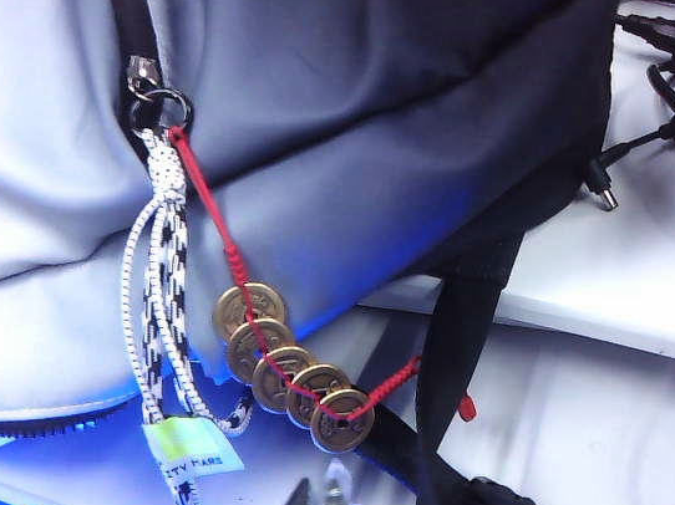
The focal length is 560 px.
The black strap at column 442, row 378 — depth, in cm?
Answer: Approximately 21.6 cm
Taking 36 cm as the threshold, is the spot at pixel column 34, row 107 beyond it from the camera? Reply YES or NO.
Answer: NO
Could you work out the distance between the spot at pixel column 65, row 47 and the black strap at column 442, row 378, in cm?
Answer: Approximately 19.4 cm
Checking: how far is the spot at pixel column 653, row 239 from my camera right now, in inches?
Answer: Approximately 10.3 in
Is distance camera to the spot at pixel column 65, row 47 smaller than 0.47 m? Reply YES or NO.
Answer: YES
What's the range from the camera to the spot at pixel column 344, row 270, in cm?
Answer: Approximately 21.0 cm
